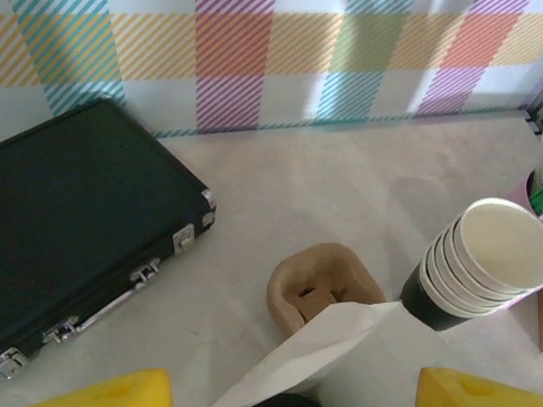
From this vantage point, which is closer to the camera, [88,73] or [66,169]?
[66,169]

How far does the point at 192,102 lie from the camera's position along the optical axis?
1.932 feet

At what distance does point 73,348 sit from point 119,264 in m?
0.100

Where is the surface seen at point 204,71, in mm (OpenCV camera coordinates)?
(-81, -162, 553)

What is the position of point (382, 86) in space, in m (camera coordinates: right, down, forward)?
(0.163, -0.170, 0.648)

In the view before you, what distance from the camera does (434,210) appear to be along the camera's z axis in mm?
595

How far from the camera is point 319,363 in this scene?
0.822ft

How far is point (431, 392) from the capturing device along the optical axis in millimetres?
82

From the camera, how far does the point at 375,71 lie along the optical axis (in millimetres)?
619

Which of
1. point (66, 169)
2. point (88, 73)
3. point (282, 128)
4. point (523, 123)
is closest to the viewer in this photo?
point (66, 169)

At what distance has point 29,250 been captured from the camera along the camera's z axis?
416 millimetres

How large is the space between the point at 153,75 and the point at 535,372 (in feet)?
1.867

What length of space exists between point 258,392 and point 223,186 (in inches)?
14.59

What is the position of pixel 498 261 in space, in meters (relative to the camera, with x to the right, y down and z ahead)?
(0.207, 0.053, 0.390)

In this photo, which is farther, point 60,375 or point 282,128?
point 282,128

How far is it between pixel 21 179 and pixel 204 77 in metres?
0.240

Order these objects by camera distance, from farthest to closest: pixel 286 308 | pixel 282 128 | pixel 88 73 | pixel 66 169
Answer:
pixel 282 128 → pixel 88 73 → pixel 66 169 → pixel 286 308

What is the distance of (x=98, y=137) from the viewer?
0.503m

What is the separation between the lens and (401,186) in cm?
61.0

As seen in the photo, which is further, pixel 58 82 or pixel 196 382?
pixel 58 82

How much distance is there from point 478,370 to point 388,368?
0.918ft

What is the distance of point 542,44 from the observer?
653 mm

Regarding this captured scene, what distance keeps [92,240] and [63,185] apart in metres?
0.075
